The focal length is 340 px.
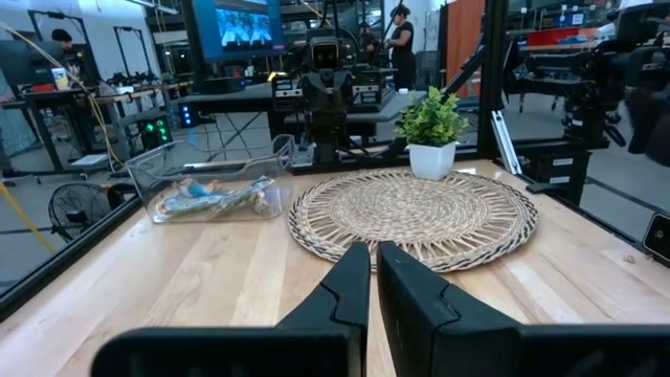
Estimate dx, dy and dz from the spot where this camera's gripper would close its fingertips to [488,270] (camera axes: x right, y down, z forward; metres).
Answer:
(0.162, 0.071, 0.277)

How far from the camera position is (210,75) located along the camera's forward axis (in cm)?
123.6

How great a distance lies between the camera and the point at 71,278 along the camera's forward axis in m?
0.441

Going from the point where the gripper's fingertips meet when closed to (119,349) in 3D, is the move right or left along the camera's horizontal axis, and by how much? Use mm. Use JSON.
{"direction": "left", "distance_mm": 33}

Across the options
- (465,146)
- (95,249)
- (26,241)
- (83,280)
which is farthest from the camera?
(26,241)

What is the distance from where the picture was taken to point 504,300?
1.119ft

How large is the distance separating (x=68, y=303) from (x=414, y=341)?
46.9 centimetres

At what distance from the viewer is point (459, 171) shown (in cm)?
70.8

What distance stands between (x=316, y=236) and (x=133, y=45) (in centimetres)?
489.0

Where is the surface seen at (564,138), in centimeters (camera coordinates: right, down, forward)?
(52.5, -12.3, 77.8)

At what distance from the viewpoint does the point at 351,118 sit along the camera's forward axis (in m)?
1.016

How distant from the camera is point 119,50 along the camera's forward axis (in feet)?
13.374

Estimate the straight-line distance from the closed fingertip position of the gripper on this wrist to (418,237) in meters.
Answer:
0.365

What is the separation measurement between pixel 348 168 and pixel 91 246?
489 mm

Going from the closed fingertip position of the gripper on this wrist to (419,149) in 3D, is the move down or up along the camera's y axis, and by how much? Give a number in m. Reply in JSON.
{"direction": "up", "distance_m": 0.101}

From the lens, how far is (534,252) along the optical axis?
41.0 centimetres

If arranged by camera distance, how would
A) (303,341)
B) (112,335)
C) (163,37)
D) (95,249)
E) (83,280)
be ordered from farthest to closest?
(163,37)
(95,249)
(83,280)
(112,335)
(303,341)

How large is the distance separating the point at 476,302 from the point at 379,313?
0.949 ft

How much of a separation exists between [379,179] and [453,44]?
14.450 feet

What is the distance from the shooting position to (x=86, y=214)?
174.7 centimetres

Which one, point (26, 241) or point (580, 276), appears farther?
point (26, 241)

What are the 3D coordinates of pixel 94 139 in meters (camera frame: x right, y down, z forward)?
(-2.767, -0.595, 3.823)

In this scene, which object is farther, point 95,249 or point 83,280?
point 95,249

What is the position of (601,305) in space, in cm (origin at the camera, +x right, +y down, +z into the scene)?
(25.5, 11.0, 32.5)

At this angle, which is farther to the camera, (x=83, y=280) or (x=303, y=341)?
(x=83, y=280)

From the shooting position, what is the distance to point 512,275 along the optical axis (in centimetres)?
37.4

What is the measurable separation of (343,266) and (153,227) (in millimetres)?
576
